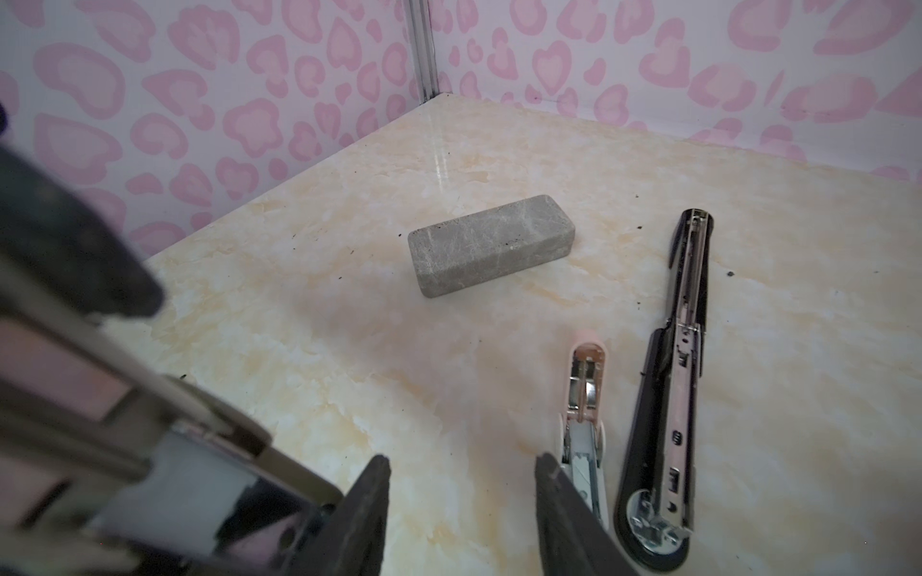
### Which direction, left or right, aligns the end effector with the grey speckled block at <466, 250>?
right

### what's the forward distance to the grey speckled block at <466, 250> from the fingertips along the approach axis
228 millimeters

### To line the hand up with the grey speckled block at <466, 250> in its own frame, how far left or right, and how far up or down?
right 11 millimeters, down 22 millimeters

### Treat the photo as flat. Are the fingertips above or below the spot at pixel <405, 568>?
above

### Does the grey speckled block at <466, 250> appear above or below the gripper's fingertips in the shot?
above

